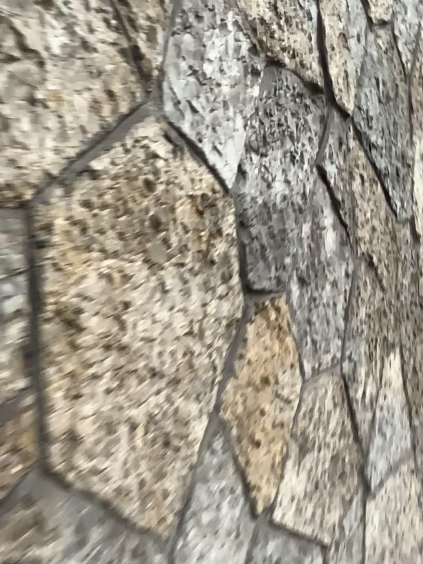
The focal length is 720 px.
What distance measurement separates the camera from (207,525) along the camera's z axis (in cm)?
123

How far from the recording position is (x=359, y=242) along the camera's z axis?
6.23ft

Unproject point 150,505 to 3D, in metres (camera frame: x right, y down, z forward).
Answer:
(-0.09, 0.34, 1.07)

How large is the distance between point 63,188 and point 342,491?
47.9 inches

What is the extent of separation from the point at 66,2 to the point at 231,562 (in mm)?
976

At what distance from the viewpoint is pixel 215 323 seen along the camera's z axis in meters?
1.24

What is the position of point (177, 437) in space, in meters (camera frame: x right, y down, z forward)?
(-0.05, 0.25, 1.14)

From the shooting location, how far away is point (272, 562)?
1449mm

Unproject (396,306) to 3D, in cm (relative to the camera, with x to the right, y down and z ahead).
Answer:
(55, 7, 215)

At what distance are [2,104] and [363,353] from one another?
4.36 feet

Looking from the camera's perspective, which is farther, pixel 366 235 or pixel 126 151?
pixel 366 235

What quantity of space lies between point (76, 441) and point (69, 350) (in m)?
0.12

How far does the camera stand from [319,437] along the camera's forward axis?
5.44 feet

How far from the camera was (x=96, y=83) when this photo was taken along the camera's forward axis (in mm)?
967

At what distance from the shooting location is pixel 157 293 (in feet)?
3.57

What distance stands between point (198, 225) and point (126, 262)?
0.21 meters

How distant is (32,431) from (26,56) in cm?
45

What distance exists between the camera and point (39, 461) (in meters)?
0.86

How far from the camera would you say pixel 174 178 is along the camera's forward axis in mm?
1129
